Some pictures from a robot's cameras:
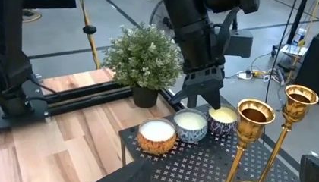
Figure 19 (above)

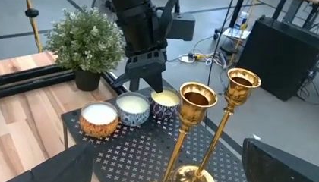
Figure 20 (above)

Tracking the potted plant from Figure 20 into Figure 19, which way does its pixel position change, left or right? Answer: Right.
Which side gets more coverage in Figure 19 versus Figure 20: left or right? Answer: Left.
